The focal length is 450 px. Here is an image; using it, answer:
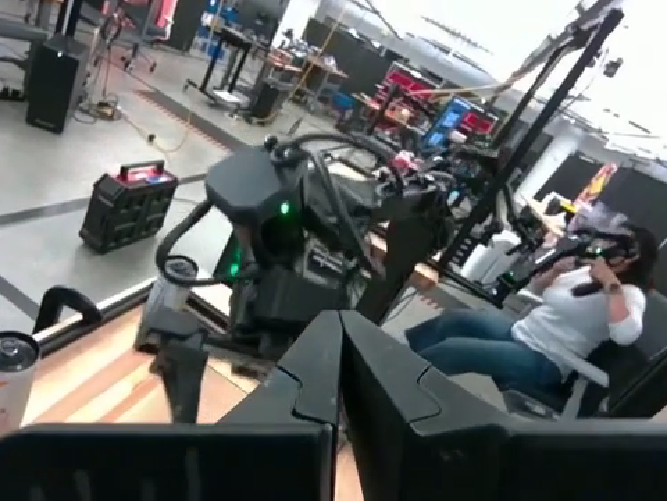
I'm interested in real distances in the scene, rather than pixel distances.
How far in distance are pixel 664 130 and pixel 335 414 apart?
17.401 feet

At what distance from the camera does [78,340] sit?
66.4 centimetres

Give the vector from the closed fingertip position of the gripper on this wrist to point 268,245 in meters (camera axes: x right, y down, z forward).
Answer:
(-0.050, -0.024, 0.223)

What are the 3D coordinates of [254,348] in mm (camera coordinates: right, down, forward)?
(-58, 72, 327)

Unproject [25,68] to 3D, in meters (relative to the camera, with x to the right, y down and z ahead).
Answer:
(-2.288, -1.350, 3.164)

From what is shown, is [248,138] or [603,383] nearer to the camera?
[603,383]

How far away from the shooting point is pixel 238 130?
17.220 feet

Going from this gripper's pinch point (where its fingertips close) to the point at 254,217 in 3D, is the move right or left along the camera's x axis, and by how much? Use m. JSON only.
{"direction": "left", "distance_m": 0.056}

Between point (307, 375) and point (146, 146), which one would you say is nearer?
point (307, 375)

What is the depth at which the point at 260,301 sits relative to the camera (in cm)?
31.4

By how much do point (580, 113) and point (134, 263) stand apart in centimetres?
427.8

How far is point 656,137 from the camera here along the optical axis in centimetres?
431.8

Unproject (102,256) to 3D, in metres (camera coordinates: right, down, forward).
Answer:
(-1.182, 0.032, 2.209)

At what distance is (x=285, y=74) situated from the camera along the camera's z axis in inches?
217.62

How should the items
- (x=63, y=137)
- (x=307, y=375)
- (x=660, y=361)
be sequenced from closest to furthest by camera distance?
(x=307, y=375), (x=660, y=361), (x=63, y=137)

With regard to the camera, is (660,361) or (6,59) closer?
(660,361)

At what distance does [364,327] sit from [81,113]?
167.43 inches

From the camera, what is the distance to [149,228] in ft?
8.202

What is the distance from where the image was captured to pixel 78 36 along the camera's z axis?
152.60 inches

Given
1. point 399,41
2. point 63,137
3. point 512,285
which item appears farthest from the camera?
point 399,41

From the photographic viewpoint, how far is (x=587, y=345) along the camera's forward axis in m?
1.878

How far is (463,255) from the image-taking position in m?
2.069

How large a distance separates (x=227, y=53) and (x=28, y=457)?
245.68 inches

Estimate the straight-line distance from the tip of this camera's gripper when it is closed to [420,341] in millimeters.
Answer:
2432

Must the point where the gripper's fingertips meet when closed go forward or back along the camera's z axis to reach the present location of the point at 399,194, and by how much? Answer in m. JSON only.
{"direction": "forward", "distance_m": 0.383}

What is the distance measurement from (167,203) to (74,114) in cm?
173.7

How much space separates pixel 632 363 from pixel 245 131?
450.6 cm
